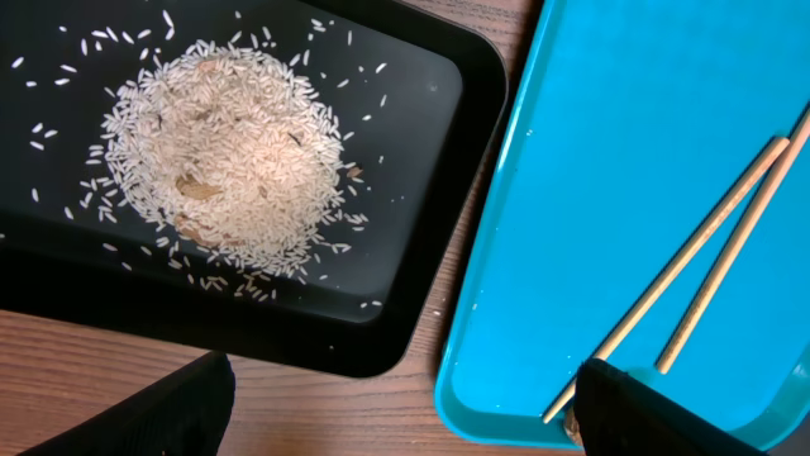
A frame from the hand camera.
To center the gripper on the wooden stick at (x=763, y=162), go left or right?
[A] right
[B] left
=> A
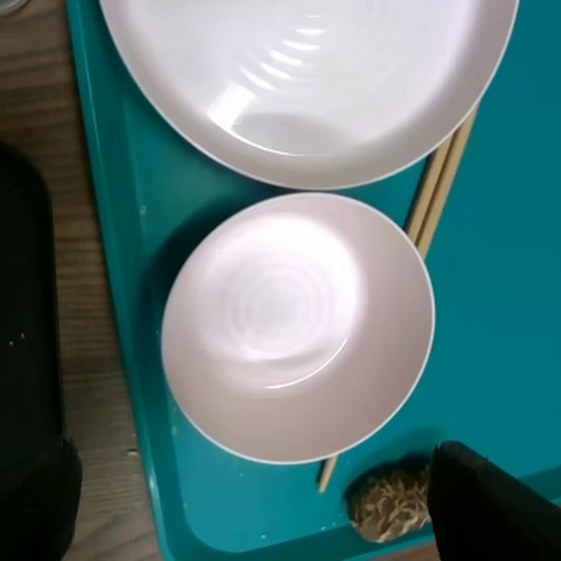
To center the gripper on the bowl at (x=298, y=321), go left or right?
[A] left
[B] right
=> B
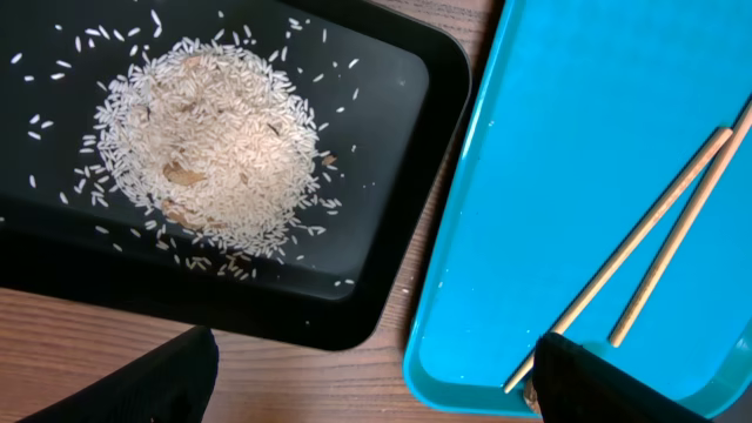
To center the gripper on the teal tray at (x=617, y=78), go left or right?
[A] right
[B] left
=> A
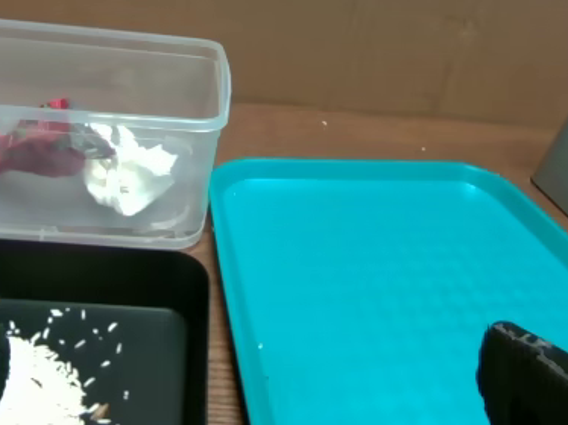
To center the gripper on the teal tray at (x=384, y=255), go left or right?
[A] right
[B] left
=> A
